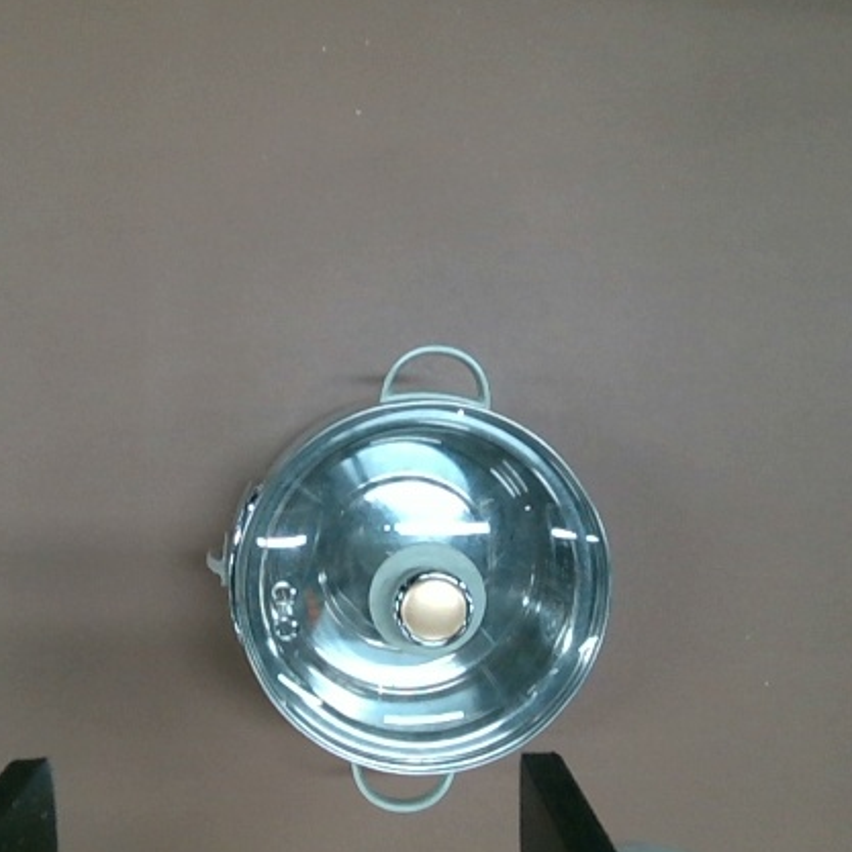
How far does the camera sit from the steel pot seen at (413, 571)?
Close to 46.1 cm.

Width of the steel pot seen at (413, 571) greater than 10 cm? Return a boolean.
true

